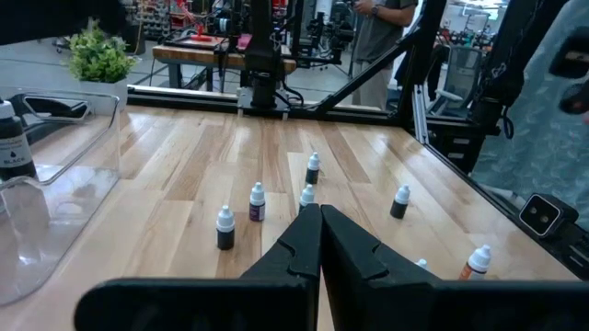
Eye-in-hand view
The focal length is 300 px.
How far to the side of the end effector does the dark bottle at (9, 138) lie? No need to be exact.
Roughly 0.35 meters left for the dark bottle at (9, 138).

how far away is the dark bottle at (9, 138) from the camera in this shot
No need to be exact.
Estimated at 0.35 meters.

